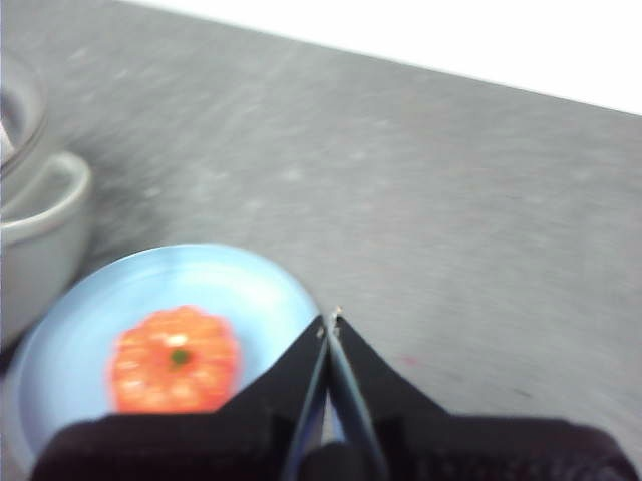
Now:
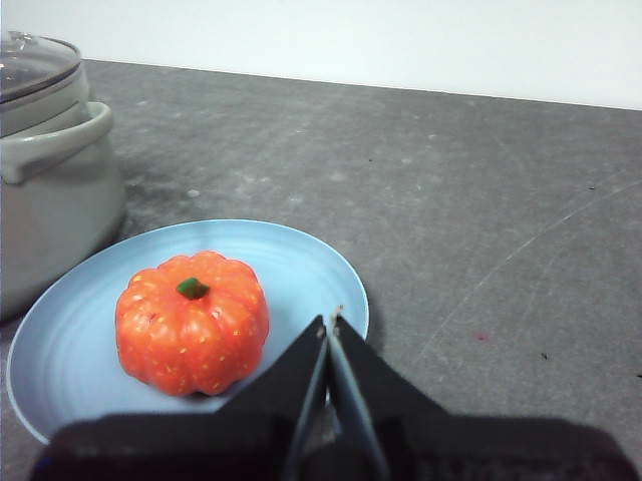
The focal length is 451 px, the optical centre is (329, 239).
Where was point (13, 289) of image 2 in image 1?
[2, 337]
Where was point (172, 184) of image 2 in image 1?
[126, 181]
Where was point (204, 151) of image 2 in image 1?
[156, 134]
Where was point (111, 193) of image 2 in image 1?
[80, 225]
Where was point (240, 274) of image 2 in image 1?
[216, 333]
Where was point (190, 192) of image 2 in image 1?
[147, 193]
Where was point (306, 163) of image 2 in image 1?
[262, 155]
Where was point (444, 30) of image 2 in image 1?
out of view
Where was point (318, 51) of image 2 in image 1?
[270, 0]
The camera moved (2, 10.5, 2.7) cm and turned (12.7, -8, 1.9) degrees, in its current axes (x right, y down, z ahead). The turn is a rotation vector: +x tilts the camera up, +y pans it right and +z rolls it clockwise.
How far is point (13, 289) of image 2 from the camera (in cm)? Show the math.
In image 1: (2, 337)
Lens distortion: small
Without the rotation = (2, 337) rotated by (-12.7, 8, -1.9) degrees = (75, 445)
Disparity in y = 445 - 289 = 156 px
Pixels from centre = 445 - 239 = 206 px
Depth = (focal length * move down - pixels from centre * move ahead) / disparity = (451 * 10.5 - 206 * 2.7) / 156 = (4735.5 - 556.2) / 156 = 4179.3 / 156 = 26.8 cm
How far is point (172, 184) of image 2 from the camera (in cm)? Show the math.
In image 1: (126, 181)
Lens distortion: small
Without the rotation = (126, 181) rotated by (-12.7, 8, -1.9) degrees = (198, 287)
Disparity in y = 287 - 184 = 103 px
Pixels from centre = 287 - 239 = 48 px
Depth = (focal length * move down - pixels from centre * move ahead) / disparity = (451 * 10.5 - 48 * 2.7) / 103 = (4735.5 - 129.6) / 103 = 4605.9 / 103 = 44.7 cm
